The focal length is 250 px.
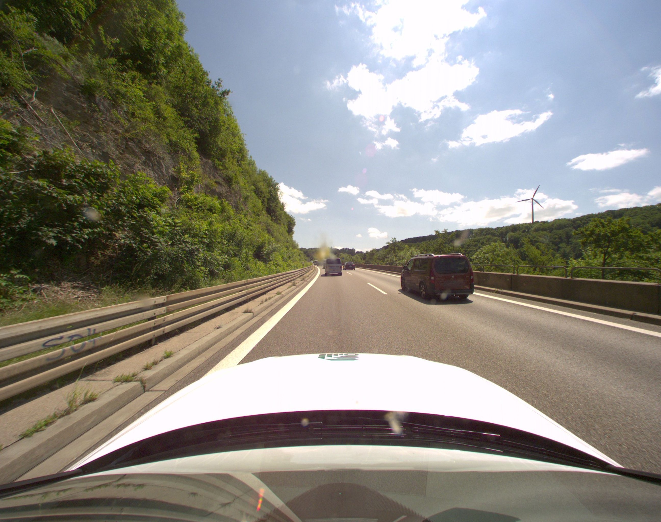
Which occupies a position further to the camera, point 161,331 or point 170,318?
point 170,318

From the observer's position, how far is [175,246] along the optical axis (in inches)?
376

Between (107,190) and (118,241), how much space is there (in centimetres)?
154

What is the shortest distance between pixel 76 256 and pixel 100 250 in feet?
1.76

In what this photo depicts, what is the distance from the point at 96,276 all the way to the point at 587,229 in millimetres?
21571

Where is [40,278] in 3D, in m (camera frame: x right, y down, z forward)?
(-7.18, 0.45, 6.03)

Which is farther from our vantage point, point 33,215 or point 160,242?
point 160,242

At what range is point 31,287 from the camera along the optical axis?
5643 millimetres

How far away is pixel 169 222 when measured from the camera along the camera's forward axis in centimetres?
928

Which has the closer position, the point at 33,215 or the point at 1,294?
the point at 1,294

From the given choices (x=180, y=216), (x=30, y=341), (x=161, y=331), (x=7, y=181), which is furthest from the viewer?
(x=180, y=216)

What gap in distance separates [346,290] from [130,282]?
8670 mm

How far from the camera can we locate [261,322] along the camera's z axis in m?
6.29

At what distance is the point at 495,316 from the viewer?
6.62 meters

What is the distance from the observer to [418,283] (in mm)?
10481

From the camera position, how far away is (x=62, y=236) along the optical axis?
20.1 ft

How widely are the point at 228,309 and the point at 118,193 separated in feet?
20.2

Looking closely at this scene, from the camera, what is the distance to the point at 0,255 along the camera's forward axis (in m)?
5.38

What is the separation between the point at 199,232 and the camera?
982 cm

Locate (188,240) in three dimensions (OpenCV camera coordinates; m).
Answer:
(-5.39, -0.69, 9.09)

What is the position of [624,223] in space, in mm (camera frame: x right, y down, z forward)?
(14961, -1814, 12779)

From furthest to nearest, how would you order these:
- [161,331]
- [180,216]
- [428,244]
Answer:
[428,244]
[180,216]
[161,331]

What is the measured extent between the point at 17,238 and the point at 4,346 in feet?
18.2
